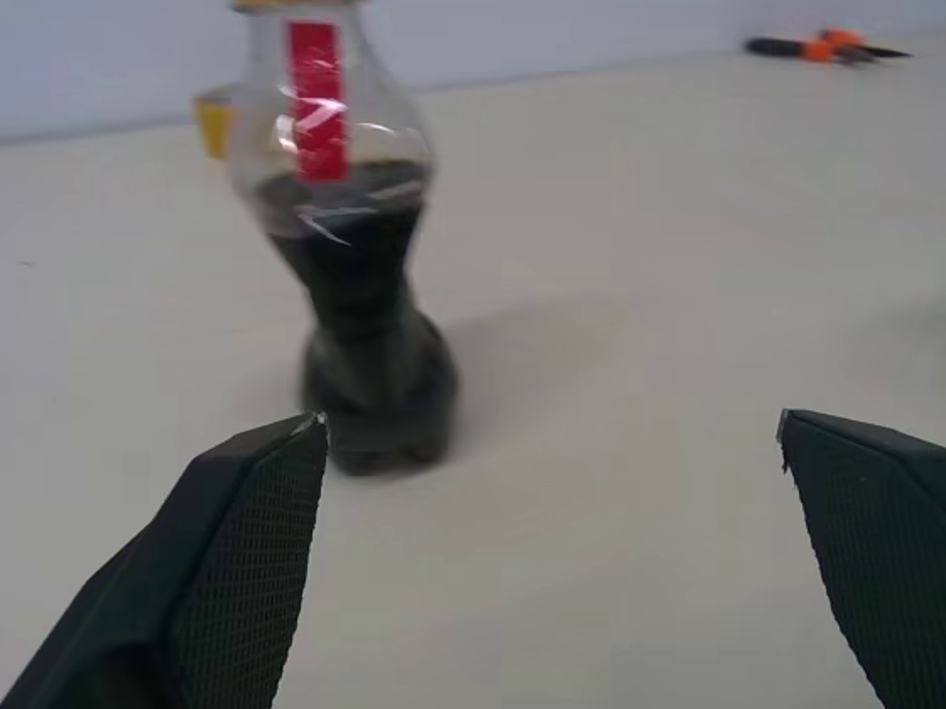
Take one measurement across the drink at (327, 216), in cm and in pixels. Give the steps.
True span ≈ 4.7 cm
Edge pixels: (269, 238), (431, 178)
Span in pixels = √((431 - 269)² + (238 - 178)²) = 173 px
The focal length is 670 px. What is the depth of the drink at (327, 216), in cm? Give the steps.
Distance = focal length · true span / span in pixels = 670 · 4.7 / 173 = 18.2 cm
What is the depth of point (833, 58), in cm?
65.0
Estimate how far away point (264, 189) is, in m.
0.176
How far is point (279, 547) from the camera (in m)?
0.081
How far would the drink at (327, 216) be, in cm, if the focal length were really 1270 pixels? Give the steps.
Distance = focal length · true span / span in pixels = 1270 · 4.7 / 173 = 34.5 cm
